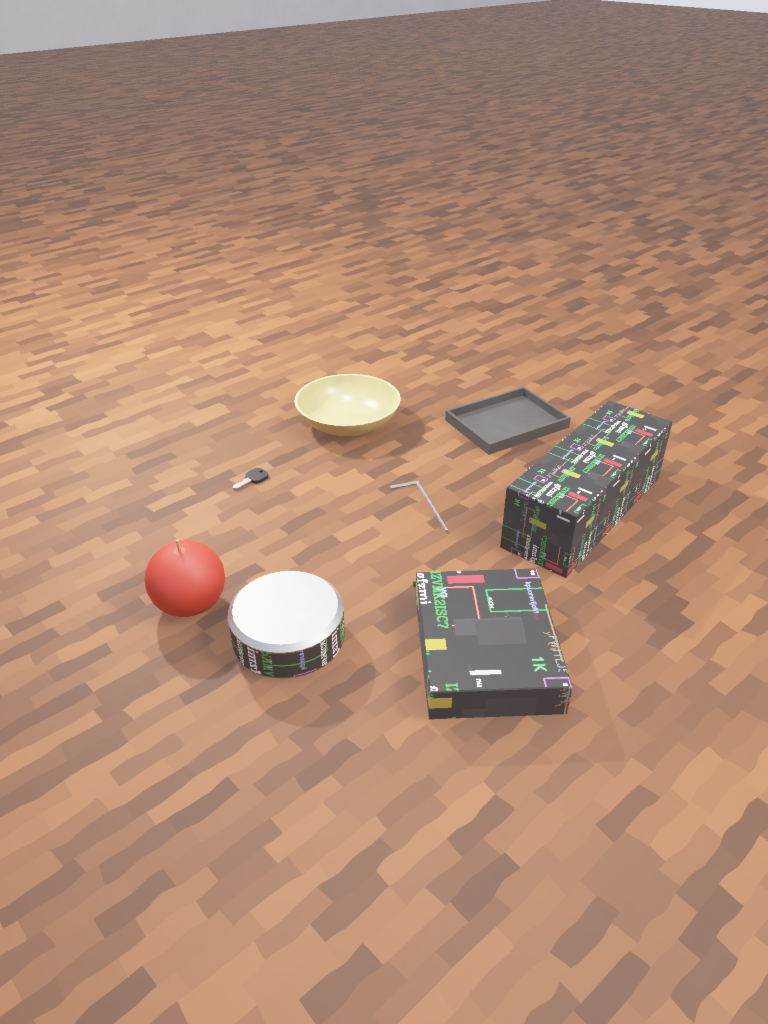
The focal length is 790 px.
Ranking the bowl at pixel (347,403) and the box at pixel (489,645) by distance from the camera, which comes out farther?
bowl
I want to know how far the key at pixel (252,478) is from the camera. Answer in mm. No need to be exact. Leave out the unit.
767
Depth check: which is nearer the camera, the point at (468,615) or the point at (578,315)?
point at (468,615)
